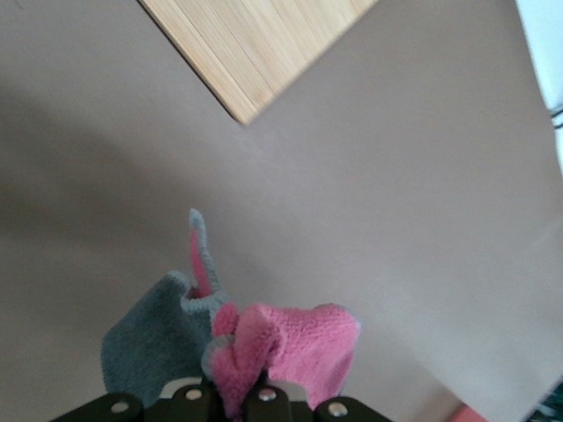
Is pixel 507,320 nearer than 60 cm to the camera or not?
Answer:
No.
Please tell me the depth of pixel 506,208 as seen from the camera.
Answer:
67.4 cm.
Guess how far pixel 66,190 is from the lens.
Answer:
35.5 cm.
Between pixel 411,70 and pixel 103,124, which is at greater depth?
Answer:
Pixel 411,70.
